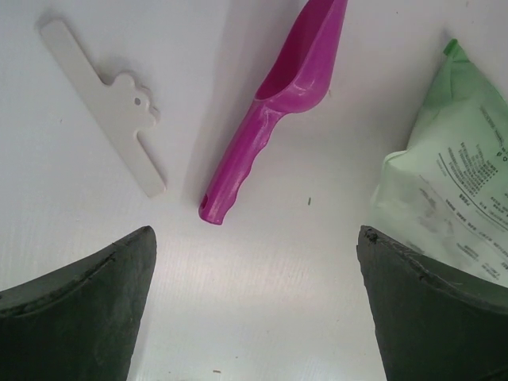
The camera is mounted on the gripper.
Between the white clip and the image centre, which has the larger pixel x-coordinate, the centre or the object?
(A) the object (B) the centre
-> B
Coming at the white clip from the side opposite the gripper: is that from the left or right in the image?
(A) right (B) left
-> B
